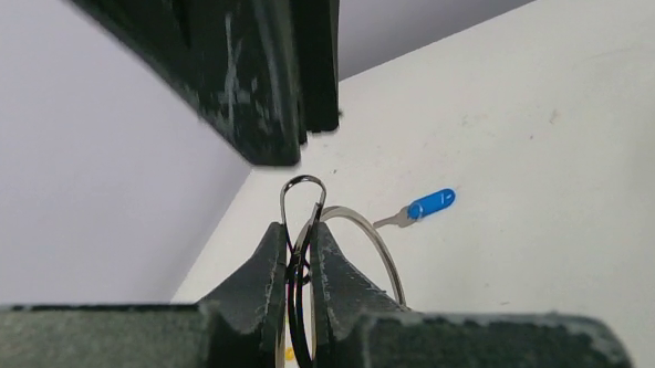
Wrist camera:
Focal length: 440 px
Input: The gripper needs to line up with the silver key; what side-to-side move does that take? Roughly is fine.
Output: 9 centimeters to the right
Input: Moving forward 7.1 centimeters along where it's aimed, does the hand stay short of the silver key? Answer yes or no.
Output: yes
